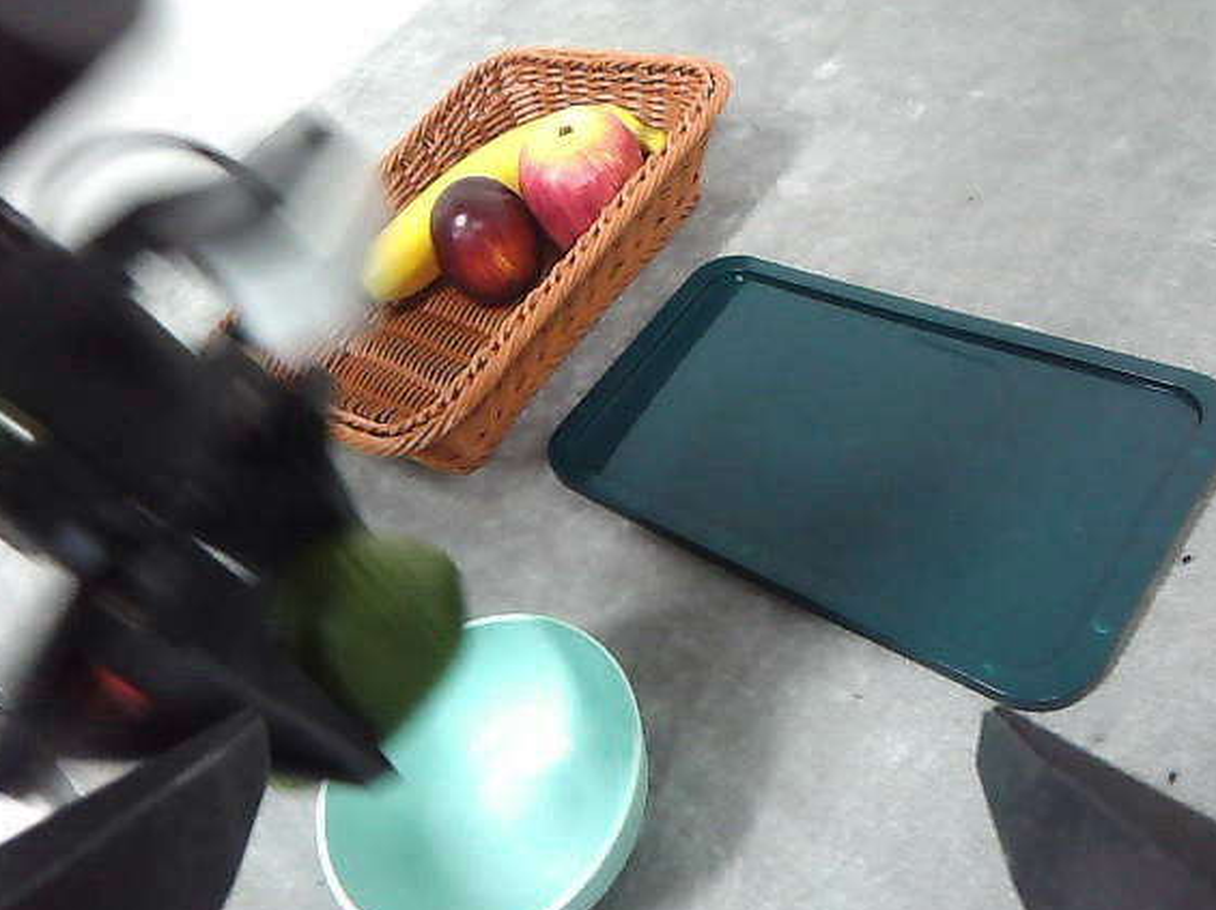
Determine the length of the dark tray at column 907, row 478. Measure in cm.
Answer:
27.1 cm end to end.
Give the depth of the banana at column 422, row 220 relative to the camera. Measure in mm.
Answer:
Somewhere near 553 mm.
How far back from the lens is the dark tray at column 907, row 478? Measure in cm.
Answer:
About 41.2 cm from the camera.
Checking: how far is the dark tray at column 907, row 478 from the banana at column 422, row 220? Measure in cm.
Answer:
Roughly 31.2 cm in a straight line.
